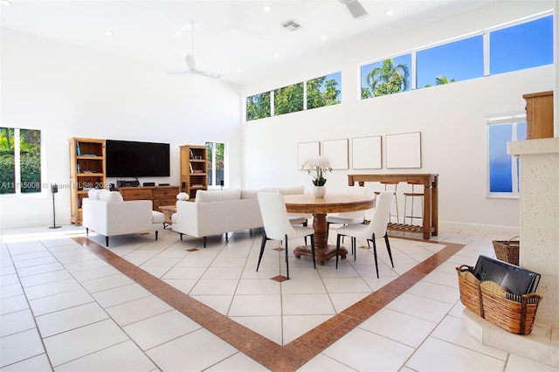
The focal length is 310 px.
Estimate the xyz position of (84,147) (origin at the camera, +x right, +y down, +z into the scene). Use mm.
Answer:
(-4421, -880, 7023)

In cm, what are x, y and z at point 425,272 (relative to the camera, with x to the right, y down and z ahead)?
(156, 92, 330)

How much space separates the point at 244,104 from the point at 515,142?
893cm

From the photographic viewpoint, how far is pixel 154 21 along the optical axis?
5918 millimetres

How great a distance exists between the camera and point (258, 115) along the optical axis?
973 cm

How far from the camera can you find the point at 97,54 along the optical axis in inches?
284

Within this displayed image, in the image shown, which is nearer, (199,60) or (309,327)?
(309,327)

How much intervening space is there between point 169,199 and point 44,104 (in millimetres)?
3257

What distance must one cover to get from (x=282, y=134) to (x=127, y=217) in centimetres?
515

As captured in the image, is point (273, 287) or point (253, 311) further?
point (273, 287)

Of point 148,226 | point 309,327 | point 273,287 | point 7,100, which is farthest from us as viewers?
point 7,100

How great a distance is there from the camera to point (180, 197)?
566cm

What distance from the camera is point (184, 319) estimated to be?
226 cm

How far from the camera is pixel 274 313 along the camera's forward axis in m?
2.35

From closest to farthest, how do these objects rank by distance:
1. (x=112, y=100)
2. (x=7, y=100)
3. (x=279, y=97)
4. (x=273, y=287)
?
(x=273, y=287), (x=7, y=100), (x=112, y=100), (x=279, y=97)

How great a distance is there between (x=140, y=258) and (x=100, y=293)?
1234 millimetres

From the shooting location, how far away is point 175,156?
8.55 m

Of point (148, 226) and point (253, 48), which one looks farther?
point (253, 48)

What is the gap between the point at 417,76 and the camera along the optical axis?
21.2 feet

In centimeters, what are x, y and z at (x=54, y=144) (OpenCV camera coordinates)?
(-480, -89, 662)

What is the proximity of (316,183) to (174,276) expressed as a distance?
6.44ft

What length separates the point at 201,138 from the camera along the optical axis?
30.1 ft

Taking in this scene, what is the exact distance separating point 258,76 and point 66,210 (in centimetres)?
613
